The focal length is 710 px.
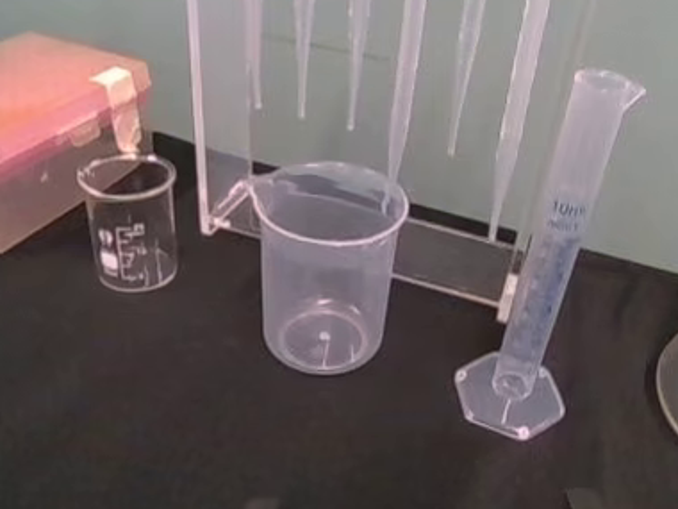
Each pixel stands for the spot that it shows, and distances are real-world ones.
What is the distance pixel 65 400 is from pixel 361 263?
0.120 m

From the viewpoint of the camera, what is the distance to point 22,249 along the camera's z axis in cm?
33.3

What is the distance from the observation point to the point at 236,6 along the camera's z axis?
304 millimetres

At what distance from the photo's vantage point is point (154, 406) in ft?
0.858

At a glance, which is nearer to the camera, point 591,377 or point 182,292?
point 591,377

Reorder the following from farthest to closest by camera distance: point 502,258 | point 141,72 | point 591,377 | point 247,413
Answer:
point 141,72, point 502,258, point 591,377, point 247,413

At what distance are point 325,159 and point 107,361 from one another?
1.491 feet

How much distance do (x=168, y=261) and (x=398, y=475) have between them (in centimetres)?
14.2

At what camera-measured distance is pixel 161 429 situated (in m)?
0.253

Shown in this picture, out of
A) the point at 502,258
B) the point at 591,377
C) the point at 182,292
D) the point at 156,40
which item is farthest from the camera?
the point at 156,40

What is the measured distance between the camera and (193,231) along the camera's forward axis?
1.151 feet

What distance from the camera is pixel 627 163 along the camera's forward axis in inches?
23.32

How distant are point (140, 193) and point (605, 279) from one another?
22.0 centimetres

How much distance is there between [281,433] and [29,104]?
0.196m

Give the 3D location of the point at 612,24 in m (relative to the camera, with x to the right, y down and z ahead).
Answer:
(0.214, -0.180, 0.538)

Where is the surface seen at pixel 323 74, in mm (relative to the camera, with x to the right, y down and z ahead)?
(-13, -163, 643)

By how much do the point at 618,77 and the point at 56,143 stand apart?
25.0 cm

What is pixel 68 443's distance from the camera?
247 mm

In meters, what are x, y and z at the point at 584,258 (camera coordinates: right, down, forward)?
(0.125, 0.002, 0.352)

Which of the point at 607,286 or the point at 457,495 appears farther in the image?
the point at 607,286

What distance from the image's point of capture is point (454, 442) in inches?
10.02

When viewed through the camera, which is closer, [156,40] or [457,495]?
[457,495]

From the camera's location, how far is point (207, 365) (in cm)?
28.0
